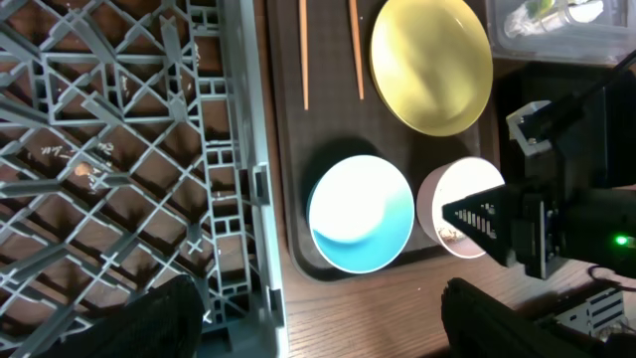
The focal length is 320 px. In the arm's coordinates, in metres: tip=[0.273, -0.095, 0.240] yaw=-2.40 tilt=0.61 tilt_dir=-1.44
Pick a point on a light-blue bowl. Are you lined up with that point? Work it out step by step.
Light-blue bowl: pixel (361, 210)
Where the gripper would land if it went straight down: (228, 220)
Gap right in the picture ≈ 0.150 m
Gap up in the picture ≈ 0.008 m
Picture right, in the arm's axes = (cos(yaw), sin(yaw)) = (cos(-2.40), sin(-2.40)) = (-0.737, -0.675)
Picture up, in the arm's axes = (-sin(yaw), cos(yaw)) = (0.675, -0.737)
Move = gap right · picture right + gap up · picture up = 0.150 · (-0.737, -0.675) + 0.008 · (0.675, -0.737) = (-0.105, -0.107) m
New position = tip + move = (0.273, -0.095) + (-0.105, -0.107) = (0.168, -0.202) m
Distance to move = √((-0.105)² + (-0.107)²) = 0.150 m
Lined up (within 0.02 m)? 0.150 ≥ 0.02, so no
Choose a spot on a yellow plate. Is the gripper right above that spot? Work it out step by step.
Yellow plate: pixel (431, 56)
Where the gripper would land if it went straight down: (228, 220)
Gap right in the picture ≈ 0.247 m
Gap up in the picture ≈ 0.203 m
Picture right, in the arm's axes = (cos(yaw), sin(yaw)) = (cos(-2.40), sin(-2.40)) = (-0.737, -0.675)
Picture up, in the arm's axes = (-sin(yaw), cos(yaw)) = (0.675, -0.737)
Move = gap right · picture right + gap up · picture up = 0.247 · (-0.737, -0.675) + 0.203 · (0.675, -0.737) = (-0.045, -0.316) m
New position = tip + move = (0.273, -0.095) + (-0.045, -0.316) = (0.228, -0.411) m
Distance to move = √((-0.045)² + (-0.316)²) = 0.319 m
Lined up (within 0.02 m)? 0.319 ≥ 0.02, so no
